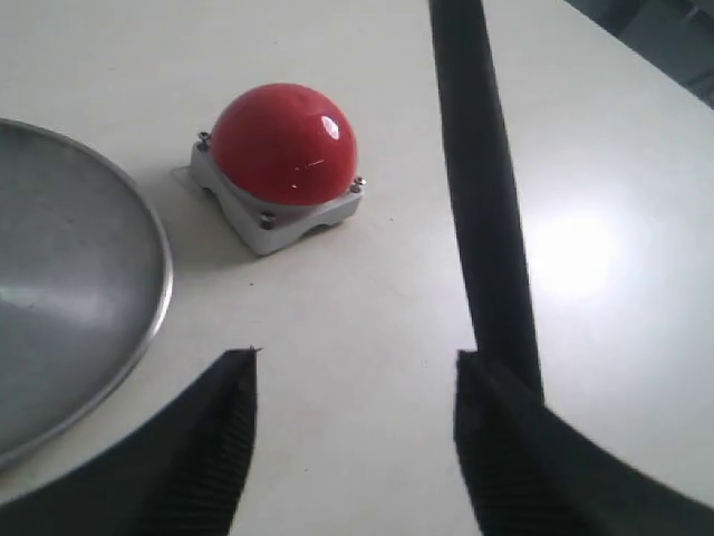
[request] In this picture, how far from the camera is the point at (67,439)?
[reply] ~23.7 cm.
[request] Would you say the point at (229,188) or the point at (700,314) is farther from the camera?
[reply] The point at (700,314).
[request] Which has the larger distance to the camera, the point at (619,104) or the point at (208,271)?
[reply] The point at (619,104).
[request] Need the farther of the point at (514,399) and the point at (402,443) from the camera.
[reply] The point at (402,443).
